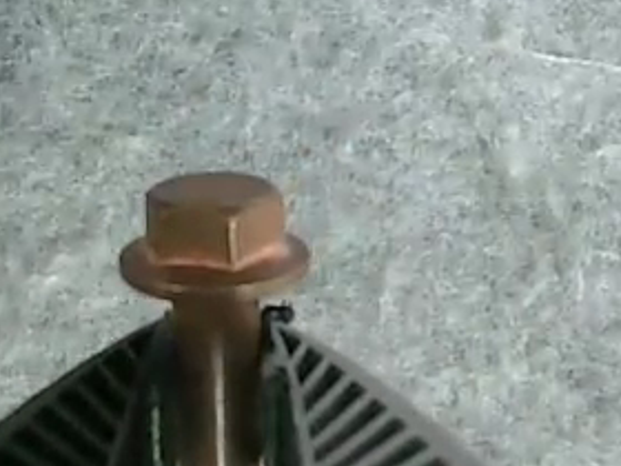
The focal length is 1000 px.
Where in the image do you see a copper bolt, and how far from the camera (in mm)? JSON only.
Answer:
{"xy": [214, 242], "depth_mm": 120}

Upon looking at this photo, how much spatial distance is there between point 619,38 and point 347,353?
0.360 feet

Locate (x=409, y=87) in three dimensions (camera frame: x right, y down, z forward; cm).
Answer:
(2.4, -3.5, 24.3)

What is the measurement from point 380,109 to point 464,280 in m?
0.045

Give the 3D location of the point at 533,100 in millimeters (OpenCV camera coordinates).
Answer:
(56, -33, 252)

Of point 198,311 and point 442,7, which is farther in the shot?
point 442,7

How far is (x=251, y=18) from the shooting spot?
23.3 cm

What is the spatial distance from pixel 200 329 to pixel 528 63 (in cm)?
15.7

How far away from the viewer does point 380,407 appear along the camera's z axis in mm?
111

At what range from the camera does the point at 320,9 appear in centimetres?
23.8

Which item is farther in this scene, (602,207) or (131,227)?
(602,207)

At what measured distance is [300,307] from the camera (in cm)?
22.9

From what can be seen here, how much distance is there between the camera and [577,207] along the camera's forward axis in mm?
253

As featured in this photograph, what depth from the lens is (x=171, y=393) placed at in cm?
12.4

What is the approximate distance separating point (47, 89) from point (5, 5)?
2.1 cm

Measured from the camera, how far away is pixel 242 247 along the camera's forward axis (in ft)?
0.395

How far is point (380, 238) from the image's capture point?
23.7 centimetres

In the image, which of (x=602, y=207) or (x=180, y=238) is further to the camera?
(x=602, y=207)
